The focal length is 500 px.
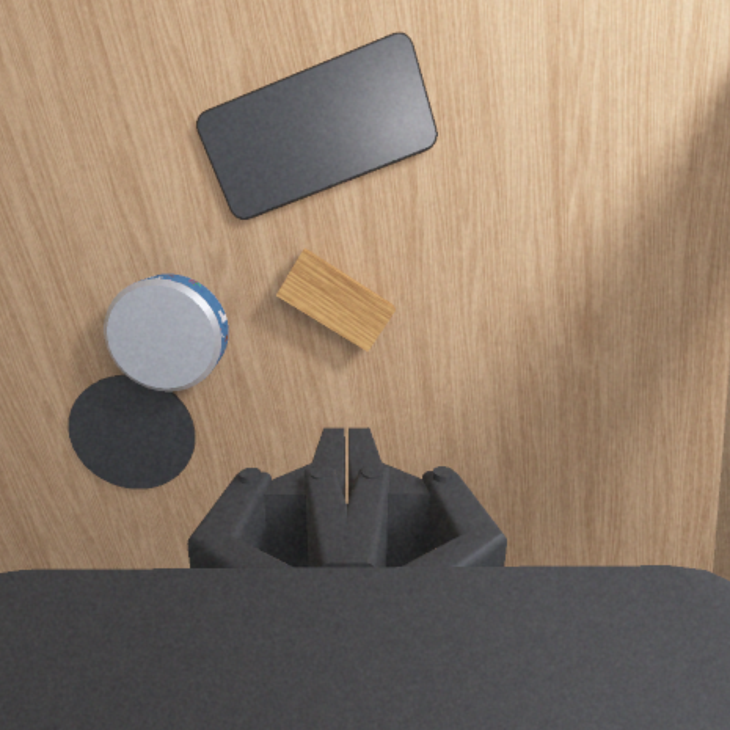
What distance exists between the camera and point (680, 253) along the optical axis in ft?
1.292

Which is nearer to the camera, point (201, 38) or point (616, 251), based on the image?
point (201, 38)

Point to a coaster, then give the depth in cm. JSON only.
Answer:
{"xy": [131, 434], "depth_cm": 41.1}

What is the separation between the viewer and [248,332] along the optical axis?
0.394 meters

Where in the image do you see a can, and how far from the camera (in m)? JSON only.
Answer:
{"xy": [165, 332], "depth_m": 0.355}

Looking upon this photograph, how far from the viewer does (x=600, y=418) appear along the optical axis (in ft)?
1.421

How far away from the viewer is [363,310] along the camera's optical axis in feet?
1.215

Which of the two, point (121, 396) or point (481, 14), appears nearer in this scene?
point (481, 14)

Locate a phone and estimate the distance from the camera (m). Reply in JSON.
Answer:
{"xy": [319, 127], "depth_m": 0.345}

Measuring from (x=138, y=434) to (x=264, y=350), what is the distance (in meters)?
0.129

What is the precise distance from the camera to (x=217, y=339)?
14.19 inches

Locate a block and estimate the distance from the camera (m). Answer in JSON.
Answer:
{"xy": [336, 300], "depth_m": 0.367}

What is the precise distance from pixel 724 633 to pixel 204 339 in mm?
341

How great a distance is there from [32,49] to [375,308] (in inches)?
11.39

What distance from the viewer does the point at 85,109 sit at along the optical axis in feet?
1.115

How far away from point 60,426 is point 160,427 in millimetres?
85

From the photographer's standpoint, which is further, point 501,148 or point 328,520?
point 501,148

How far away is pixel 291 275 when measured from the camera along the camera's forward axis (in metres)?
0.360

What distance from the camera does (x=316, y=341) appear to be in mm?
399

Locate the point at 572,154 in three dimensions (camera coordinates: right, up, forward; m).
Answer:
(0.149, 0.152, 0.367)

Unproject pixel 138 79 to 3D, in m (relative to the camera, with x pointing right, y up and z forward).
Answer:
(-0.155, 0.195, 0.337)
